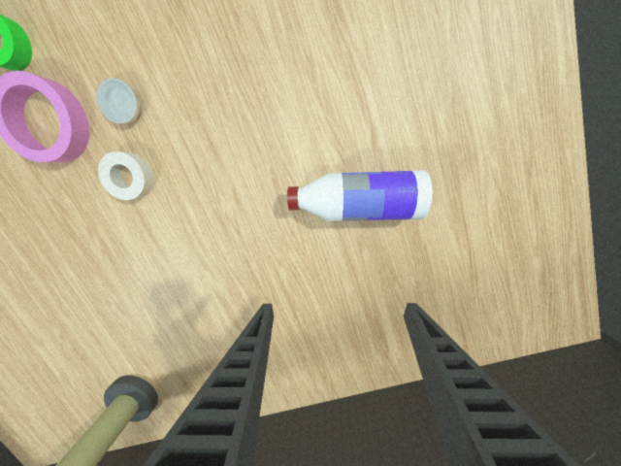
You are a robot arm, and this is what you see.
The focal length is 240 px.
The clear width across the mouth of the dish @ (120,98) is 46 millimetres.
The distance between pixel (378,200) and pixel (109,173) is 352 millimetres.
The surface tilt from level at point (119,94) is 0 degrees.
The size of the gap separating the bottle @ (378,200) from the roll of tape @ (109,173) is 195 millimetres.
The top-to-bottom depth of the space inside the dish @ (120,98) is 11 millimetres.
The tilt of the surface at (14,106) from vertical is 0 degrees.
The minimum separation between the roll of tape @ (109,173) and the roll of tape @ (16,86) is 38 millimetres.
